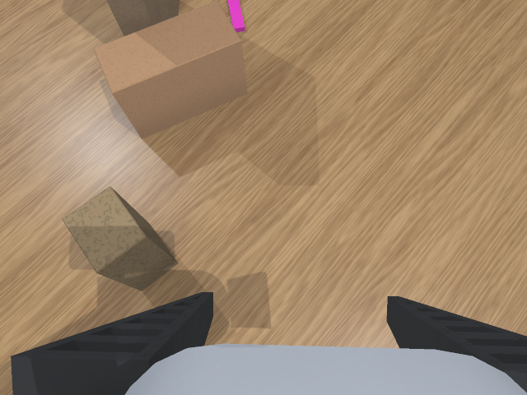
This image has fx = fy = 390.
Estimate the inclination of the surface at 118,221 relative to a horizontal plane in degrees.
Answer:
Around 0 degrees.
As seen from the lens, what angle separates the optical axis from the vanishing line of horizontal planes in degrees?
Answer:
Around 69 degrees.
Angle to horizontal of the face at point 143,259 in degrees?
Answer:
Around 90 degrees.
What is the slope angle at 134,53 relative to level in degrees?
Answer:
Around 0 degrees.
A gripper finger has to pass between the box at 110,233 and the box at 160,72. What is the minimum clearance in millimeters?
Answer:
Around 81 mm.
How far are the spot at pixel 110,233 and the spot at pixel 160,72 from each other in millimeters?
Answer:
Around 130 mm.
